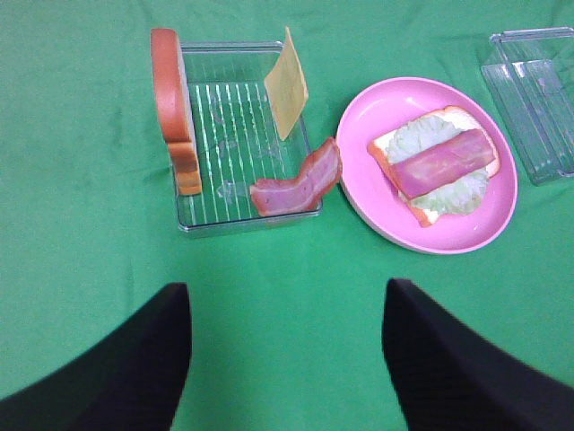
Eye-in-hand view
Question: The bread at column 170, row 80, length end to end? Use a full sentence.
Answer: Along its longest axis, the bread at column 170, row 80 measures 14.9 cm.

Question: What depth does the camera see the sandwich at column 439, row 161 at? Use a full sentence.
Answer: Looking through the camera, the sandwich at column 439, row 161 is about 48.1 cm away.

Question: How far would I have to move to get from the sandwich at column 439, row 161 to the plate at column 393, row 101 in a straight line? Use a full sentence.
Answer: The distance separating the sandwich at column 439, row 161 and the plate at column 393, row 101 is roughly 9.3 cm.

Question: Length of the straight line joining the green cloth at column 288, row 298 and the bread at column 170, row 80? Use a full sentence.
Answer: A string stretched from the green cloth at column 288, row 298 to the bread at column 170, row 80 would measure 22.3 cm.

